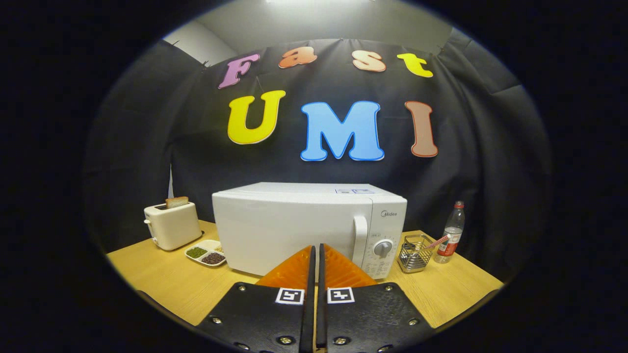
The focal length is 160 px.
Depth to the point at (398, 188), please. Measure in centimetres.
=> 57.7 centimetres.
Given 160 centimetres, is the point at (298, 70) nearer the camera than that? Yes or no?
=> yes
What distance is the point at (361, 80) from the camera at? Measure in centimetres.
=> Looks like 59.7 centimetres.
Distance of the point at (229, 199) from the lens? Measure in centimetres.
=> The camera is 28.0 centimetres from the point at (229, 199).
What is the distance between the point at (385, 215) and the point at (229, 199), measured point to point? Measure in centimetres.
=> approx 29.5 centimetres
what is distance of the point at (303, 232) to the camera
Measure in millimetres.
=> 276 millimetres.
